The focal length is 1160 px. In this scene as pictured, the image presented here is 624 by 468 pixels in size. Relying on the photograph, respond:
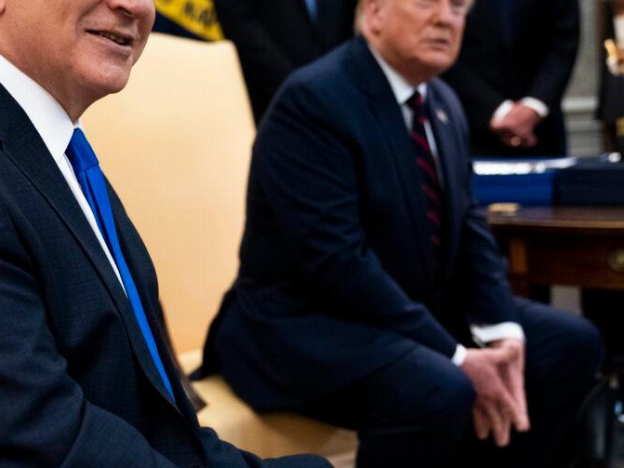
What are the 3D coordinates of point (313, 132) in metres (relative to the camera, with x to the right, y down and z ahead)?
(0.00, -0.22, 2.55)

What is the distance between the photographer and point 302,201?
2503 mm

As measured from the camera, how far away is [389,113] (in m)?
2.64

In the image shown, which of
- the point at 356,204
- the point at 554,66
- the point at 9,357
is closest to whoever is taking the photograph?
the point at 9,357

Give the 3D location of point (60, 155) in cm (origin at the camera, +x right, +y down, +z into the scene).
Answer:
(-31, -10, 143)

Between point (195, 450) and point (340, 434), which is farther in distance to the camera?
point (340, 434)

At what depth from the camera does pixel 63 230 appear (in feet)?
4.34

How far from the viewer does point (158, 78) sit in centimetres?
277

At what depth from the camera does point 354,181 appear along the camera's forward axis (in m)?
2.56

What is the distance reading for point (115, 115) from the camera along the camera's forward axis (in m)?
2.64

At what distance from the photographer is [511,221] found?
2931 mm

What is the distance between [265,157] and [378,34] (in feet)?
1.34

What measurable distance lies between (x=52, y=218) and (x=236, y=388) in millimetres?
1276

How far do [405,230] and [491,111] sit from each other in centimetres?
134

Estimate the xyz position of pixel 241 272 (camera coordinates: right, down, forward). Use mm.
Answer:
(-163, 88, 2659)

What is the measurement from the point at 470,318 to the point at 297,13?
140cm

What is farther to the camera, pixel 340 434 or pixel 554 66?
pixel 554 66

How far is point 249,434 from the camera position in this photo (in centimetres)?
244

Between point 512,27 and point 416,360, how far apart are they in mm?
1911

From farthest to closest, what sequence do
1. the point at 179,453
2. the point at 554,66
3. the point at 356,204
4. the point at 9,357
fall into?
the point at 554,66 > the point at 356,204 > the point at 179,453 > the point at 9,357

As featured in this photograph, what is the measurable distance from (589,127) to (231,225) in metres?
3.22

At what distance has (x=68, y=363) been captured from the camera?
4.32 feet

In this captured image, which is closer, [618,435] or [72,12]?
[72,12]
